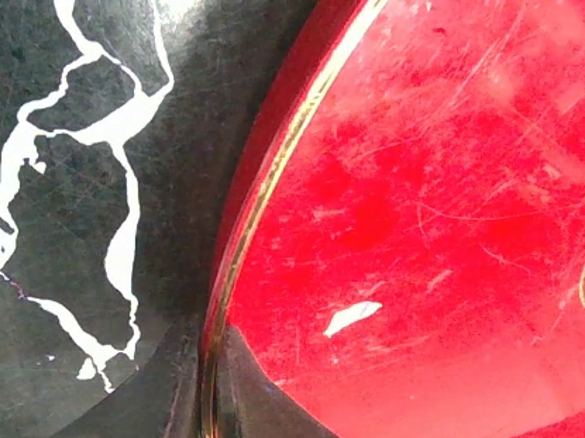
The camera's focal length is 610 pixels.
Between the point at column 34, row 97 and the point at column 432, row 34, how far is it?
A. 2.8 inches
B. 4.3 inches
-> A
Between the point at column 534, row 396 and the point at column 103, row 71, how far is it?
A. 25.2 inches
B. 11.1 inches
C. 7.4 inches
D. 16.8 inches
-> C
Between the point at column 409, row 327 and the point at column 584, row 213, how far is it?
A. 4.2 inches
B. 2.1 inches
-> B
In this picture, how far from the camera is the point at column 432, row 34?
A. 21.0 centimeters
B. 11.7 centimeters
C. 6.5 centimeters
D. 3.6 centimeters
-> B
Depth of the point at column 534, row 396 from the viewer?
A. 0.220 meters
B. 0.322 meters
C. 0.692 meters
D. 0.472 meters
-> A
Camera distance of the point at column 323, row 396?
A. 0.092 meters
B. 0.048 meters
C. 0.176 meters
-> C
